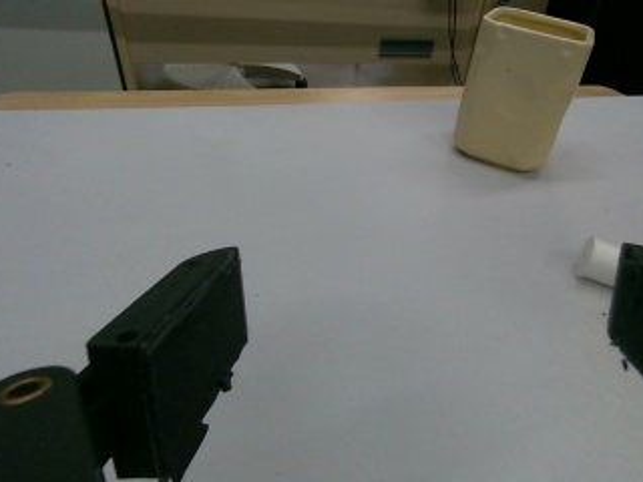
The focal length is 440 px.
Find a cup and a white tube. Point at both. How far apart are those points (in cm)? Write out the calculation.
Cup: at (531, 45), depth: about 30.7 cm
White tube: at (597, 264), depth: about 26.1 cm
Difference in the image plane: about 15.4 cm
Depth difference = 30.7 - 26.1 = 4.6 cm
Straight-line distance = sqrt(difference in the image plane^2 + depth difference^2) = sqrt(15.4^2 + 4.6^2) = 16.1 cm
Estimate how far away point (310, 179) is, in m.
0.32
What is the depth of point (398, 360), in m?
0.21
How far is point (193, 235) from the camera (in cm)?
25.6
